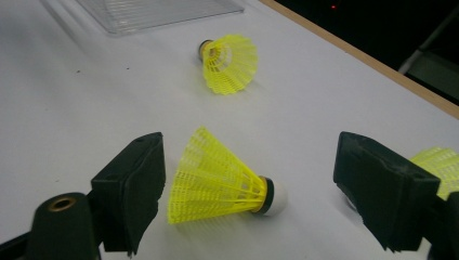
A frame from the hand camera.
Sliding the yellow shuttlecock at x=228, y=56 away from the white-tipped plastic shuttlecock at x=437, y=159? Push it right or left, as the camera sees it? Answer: Left.
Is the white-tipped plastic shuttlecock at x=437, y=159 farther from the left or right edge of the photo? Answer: Left.
